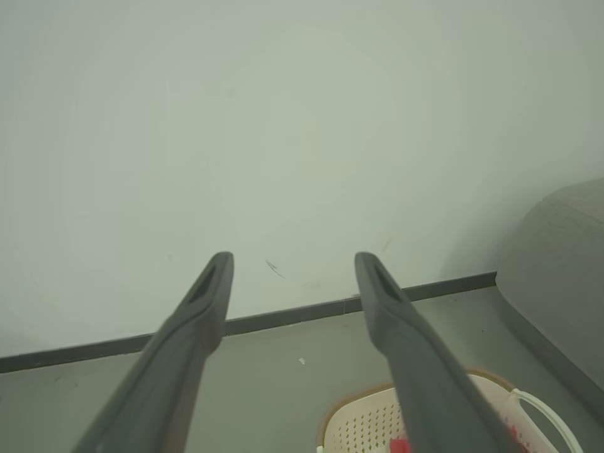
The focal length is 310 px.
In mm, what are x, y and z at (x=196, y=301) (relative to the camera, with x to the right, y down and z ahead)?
(-28, 20, 81)

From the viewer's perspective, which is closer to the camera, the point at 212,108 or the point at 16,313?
the point at 212,108

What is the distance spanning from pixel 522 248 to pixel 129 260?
2.419 ft

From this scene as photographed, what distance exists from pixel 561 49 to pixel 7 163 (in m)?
0.968

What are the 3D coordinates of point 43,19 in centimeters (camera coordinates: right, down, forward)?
(-35.6, -28.5, 39.1)

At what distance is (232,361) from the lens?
0.654 meters

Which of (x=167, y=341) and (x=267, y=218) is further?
(x=267, y=218)

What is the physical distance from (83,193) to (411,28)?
1.987ft

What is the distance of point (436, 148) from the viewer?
22.93 inches

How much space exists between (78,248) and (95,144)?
209 mm

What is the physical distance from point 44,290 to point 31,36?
18.13 inches

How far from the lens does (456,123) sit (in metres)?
0.564

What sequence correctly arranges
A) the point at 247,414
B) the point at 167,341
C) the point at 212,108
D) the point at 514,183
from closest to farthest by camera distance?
the point at 167,341 → the point at 212,108 → the point at 247,414 → the point at 514,183

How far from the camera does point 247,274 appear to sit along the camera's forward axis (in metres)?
0.655

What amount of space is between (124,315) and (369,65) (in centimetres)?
68.6

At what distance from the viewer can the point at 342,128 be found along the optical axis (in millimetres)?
535

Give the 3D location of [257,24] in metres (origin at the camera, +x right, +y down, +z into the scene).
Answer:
(-0.066, -0.295, 0.437)

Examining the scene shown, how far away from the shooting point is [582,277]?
450 millimetres

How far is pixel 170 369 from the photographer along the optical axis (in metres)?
0.064

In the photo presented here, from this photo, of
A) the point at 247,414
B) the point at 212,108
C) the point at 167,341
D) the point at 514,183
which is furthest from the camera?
the point at 514,183

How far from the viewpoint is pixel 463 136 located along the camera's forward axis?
579 mm

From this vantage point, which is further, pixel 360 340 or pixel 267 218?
pixel 360 340

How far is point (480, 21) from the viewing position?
0.479m
